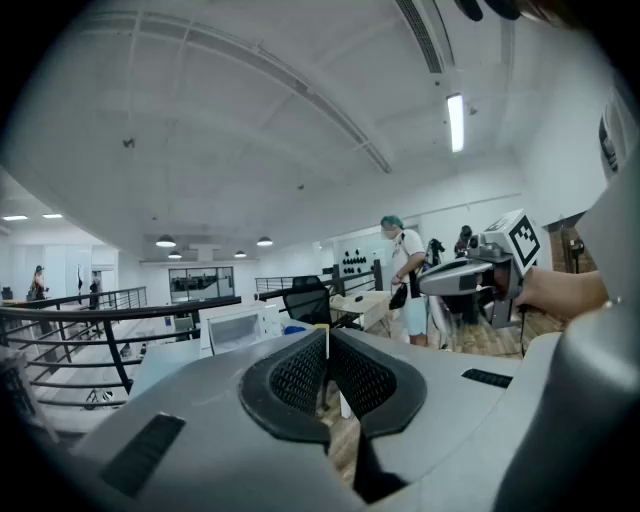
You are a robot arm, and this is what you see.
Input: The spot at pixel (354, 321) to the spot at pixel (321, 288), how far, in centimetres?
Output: Around 51.9cm
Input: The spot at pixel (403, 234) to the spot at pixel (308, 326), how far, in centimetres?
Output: Around 124.0cm
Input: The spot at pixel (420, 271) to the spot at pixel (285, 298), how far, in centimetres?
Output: Around 137.0cm
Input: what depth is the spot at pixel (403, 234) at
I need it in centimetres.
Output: Around 140.1cm
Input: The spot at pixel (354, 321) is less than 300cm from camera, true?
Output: Yes
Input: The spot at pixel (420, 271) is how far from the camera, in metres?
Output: Around 1.294m
